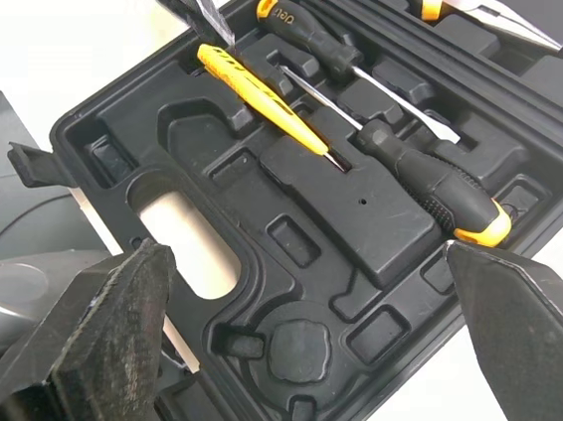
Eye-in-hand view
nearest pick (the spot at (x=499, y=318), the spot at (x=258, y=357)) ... spot at (x=499, y=318)
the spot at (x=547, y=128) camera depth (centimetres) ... 18.1
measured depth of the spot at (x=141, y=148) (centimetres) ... 21.5
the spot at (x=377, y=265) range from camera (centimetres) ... 16.9
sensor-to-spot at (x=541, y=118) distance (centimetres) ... 18.4
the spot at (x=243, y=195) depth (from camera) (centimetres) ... 20.6
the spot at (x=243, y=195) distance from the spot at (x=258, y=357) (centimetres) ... 8.3
